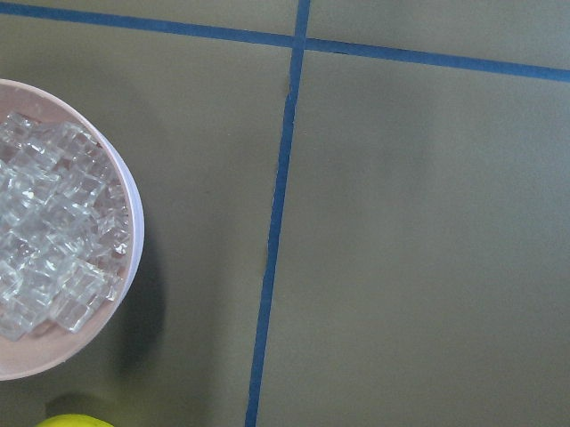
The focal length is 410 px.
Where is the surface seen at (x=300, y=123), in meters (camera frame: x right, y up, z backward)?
(0.013, 0.078, -0.361)

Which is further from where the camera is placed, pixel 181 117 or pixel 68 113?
pixel 181 117

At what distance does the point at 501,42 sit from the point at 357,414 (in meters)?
0.35

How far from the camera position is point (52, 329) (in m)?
0.32

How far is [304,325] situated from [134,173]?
202 mm

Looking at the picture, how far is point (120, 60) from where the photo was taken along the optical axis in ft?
1.18

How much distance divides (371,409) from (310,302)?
0.11 m

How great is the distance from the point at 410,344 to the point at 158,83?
322mm

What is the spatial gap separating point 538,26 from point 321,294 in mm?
300

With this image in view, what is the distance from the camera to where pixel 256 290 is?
36.8 centimetres

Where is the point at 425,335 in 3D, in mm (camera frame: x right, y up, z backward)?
(124, -111, -368)

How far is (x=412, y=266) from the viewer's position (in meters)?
0.36

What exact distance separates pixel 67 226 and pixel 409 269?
285mm

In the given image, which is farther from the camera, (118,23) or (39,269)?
(118,23)

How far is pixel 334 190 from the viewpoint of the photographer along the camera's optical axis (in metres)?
0.36

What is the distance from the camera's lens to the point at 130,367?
37.1 centimetres

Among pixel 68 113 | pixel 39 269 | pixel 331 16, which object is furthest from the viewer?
pixel 331 16

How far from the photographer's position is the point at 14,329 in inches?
12.45

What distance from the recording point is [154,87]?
36.1cm

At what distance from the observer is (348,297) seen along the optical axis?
367 millimetres

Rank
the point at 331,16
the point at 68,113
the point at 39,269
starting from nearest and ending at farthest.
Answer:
the point at 68,113, the point at 39,269, the point at 331,16

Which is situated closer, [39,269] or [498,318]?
[39,269]

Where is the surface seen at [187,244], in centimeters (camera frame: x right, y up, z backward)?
(-8.8, -2.9, -36.6)
